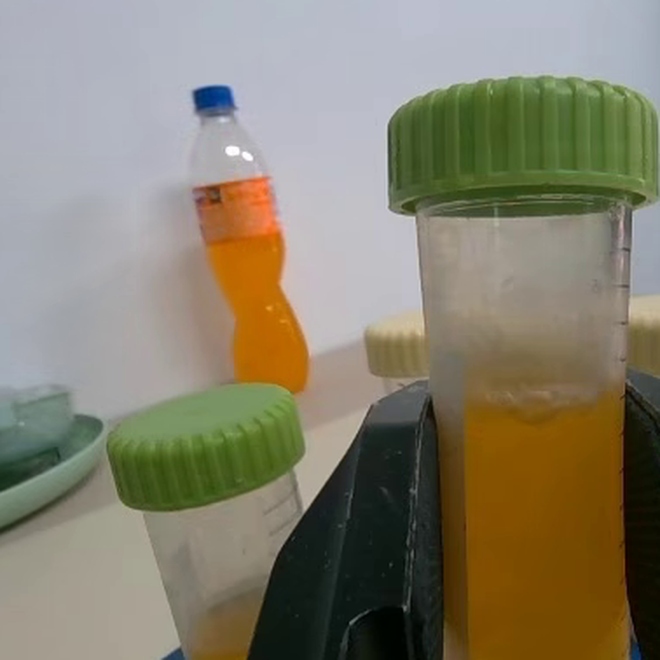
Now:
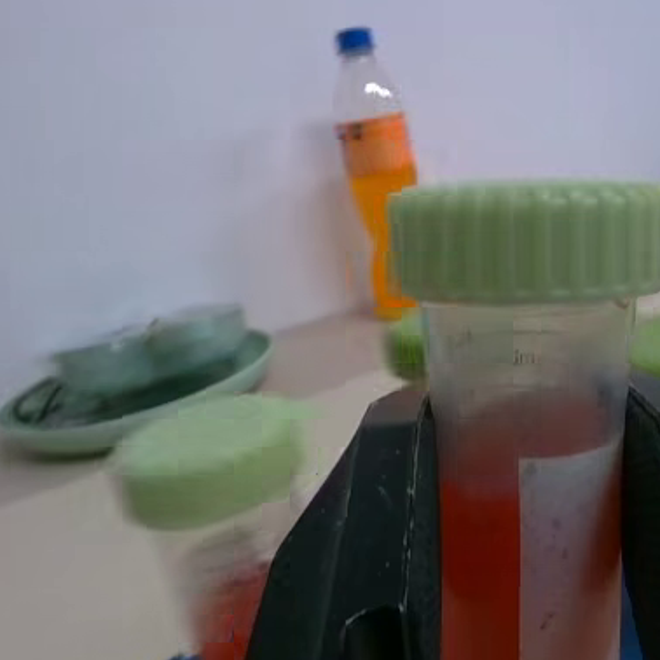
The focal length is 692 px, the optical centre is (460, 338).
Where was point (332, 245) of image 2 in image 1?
[190, 319]
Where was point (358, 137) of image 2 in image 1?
[218, 200]
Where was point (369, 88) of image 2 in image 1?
[229, 151]
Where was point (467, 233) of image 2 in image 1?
moved
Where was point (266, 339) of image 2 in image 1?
[98, 424]
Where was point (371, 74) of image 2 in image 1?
[231, 136]
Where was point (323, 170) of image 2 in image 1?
[181, 237]
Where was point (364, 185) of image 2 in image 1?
[221, 253]
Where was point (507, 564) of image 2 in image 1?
moved
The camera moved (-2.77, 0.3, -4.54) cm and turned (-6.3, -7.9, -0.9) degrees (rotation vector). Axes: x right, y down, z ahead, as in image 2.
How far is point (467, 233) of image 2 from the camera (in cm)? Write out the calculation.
In image 1: it moved, so can't triangulate
Depth ≈ 7.3 cm
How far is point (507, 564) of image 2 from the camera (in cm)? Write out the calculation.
In image 1: it moved, so can't triangulate
Depth ≈ 8.2 cm
